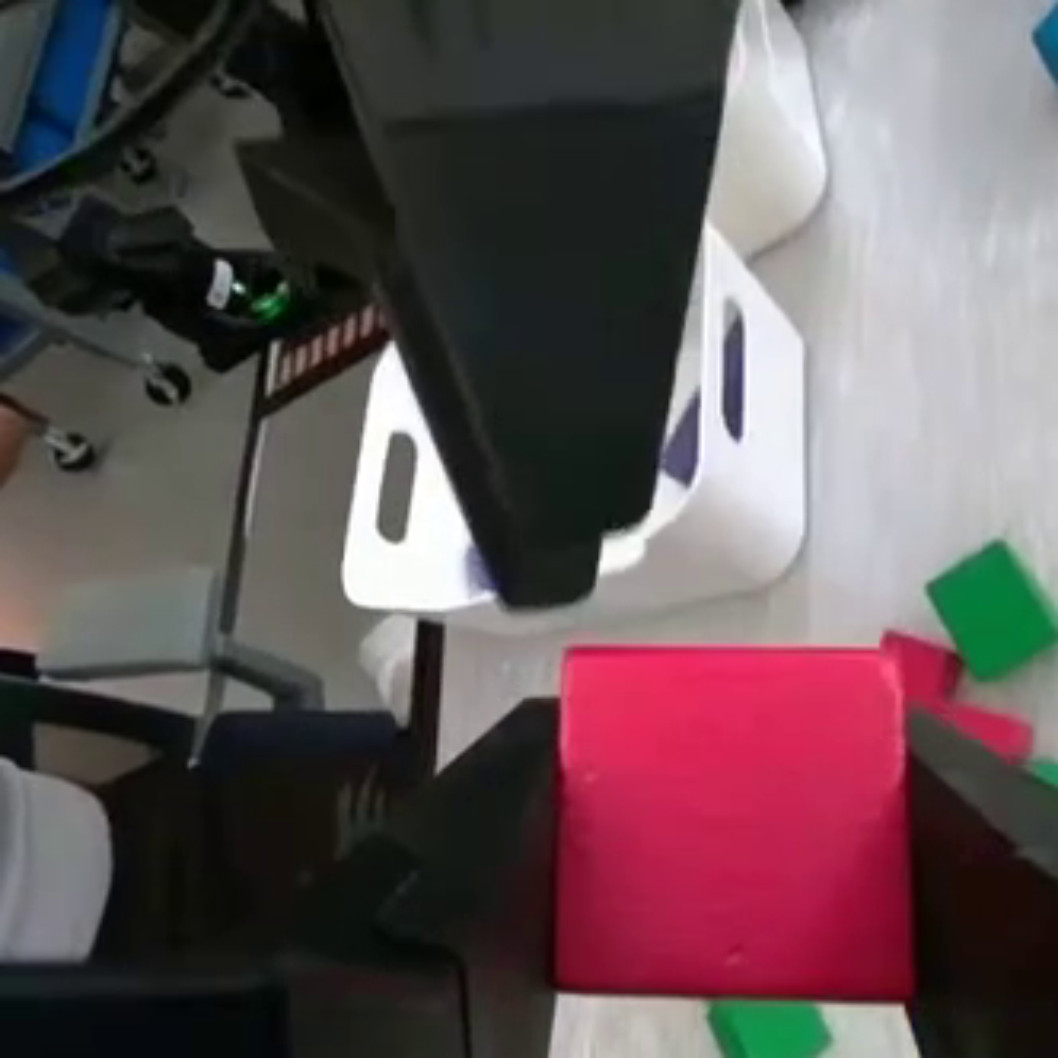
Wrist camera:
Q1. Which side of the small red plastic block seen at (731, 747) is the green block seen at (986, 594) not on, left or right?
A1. left

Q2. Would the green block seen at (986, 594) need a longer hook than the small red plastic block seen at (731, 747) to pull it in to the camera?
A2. yes

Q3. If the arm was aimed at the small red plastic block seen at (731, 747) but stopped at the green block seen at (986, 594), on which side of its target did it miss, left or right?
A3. right

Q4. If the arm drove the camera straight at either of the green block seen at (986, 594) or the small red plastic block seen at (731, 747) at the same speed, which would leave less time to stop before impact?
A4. the small red plastic block

